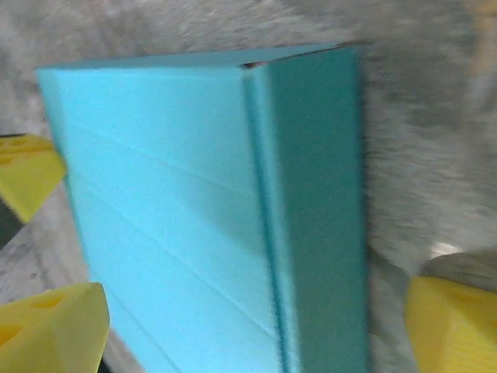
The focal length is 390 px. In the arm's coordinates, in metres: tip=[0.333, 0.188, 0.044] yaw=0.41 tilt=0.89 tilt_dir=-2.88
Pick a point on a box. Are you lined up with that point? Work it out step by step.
Box: at (181, 210)
Spot straight below the gripper: (259, 296)
Offset right in the picture: about -0.035 m
Offset up in the picture: about 0.010 m
Picture right, in the arm's axes = (cos(yaw), sin(yaw)) = (cos(0.41), sin(0.41)) = (0.917, 0.399)
Picture up, in the arm's axes = (-sin(yaw), cos(yaw)) = (-0.399, 0.917)
Move = offset right * picture right + offset up * picture up = -0.035 * (0.917, 0.399) + 0.010 * (-0.399, 0.917) = (-0.036, -0.005) m
New position = tip + move = (0.333, 0.188) + (-0.036, -0.005) = (0.297, 0.183) m
Distance to move = sqrt((-0.036)^2 + (-0.005)^2) = 0.036 m
Lined up (within 0.02 m)? 0.036 >= 0.02, so no
